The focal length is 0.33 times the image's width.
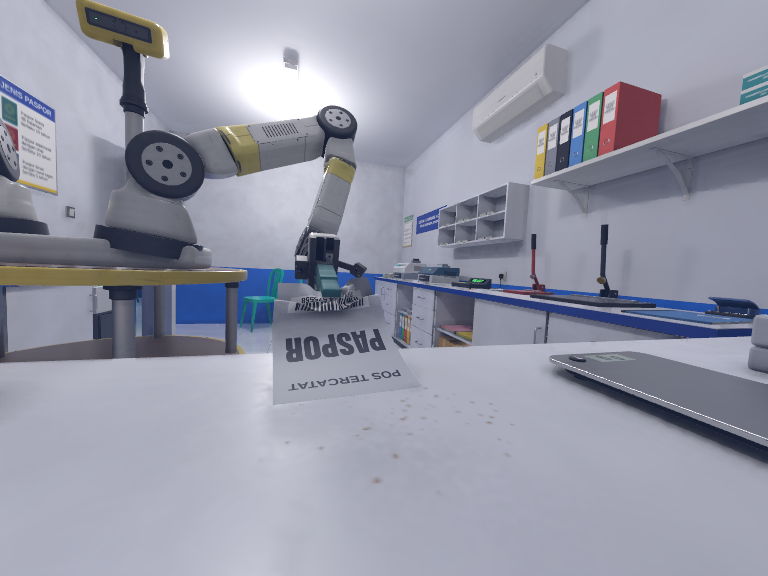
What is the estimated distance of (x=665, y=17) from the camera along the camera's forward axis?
4.556 feet

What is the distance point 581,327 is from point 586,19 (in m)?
2.00

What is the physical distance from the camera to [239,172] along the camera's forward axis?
2.090 feet

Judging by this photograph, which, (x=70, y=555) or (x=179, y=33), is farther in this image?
(x=179, y=33)

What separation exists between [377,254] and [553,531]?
4.71 m

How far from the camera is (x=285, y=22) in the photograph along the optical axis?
203.3 cm

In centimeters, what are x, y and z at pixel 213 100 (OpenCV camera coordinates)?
(-184.6, -203.0, 306.6)

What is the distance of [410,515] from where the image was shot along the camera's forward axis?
135mm

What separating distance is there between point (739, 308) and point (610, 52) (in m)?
1.54

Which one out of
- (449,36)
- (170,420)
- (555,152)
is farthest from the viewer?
(449,36)

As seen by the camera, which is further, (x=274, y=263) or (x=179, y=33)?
(x=274, y=263)

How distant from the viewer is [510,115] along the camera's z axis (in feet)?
7.25

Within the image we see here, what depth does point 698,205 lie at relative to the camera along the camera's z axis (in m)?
1.25

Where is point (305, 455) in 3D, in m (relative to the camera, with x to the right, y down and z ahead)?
(-0.048, 0.103, 0.174)

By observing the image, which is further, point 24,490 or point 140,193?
point 140,193

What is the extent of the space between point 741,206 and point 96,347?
227.4 centimetres

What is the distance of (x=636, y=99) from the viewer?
132.3 centimetres

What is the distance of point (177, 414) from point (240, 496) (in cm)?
11.1

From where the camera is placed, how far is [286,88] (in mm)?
2730

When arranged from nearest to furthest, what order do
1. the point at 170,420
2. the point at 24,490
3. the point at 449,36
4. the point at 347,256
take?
1. the point at 24,490
2. the point at 170,420
3. the point at 449,36
4. the point at 347,256

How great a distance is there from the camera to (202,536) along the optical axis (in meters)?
0.12

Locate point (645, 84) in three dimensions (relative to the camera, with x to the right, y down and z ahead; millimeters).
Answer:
(1350, -1050, 1462)

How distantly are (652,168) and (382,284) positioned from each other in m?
2.97
